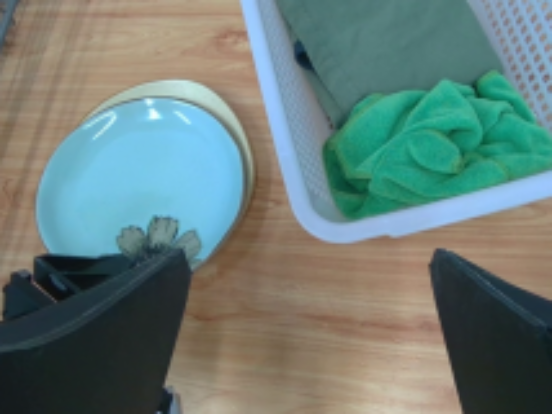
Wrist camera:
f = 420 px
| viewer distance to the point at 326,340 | 37.4 centimeters. |
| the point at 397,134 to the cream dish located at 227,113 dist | 17.0 centimeters. |
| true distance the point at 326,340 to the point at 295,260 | 7.8 centimeters. |
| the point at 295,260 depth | 39.9 centimeters. |
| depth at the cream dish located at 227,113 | 42.4 centimeters. |
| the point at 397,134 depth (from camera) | 34.9 centimeters. |
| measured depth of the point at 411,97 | 36.1 centimeters. |
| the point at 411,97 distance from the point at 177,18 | 29.5 centimeters. |
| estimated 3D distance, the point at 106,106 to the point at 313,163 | 23.8 centimeters. |
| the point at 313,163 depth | 35.7 centimeters. |
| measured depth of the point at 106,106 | 45.3 centimeters. |
